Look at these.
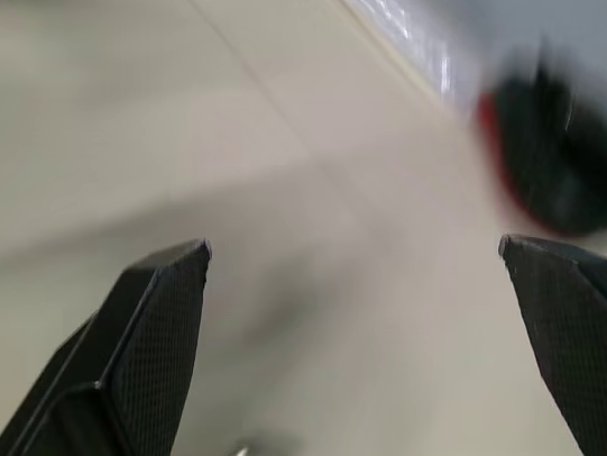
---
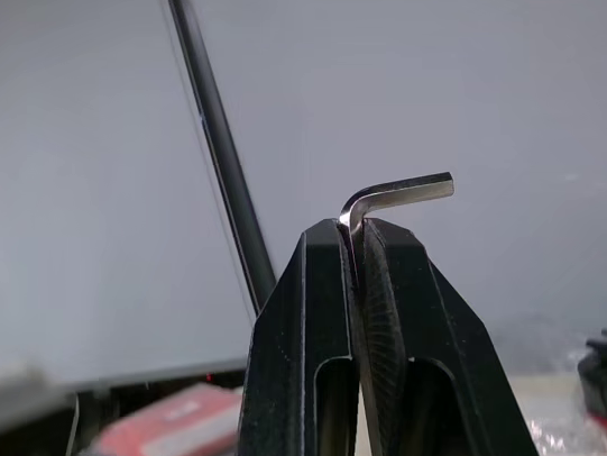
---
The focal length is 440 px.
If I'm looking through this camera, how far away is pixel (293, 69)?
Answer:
approximately 0.824 m
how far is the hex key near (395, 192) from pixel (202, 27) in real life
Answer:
approximately 0.907 m
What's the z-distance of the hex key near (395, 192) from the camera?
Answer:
approximately 0.098 m
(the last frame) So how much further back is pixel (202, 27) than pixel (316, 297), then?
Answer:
approximately 0.817 m
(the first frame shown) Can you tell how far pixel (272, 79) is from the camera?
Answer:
approximately 0.345 m
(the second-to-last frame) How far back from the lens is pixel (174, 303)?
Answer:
approximately 0.078 m
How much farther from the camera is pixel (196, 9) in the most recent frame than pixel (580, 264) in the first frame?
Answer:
0.806 m
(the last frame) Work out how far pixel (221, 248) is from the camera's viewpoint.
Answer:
approximately 0.930 m
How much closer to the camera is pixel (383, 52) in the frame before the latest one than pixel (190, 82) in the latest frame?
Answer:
0.432 m
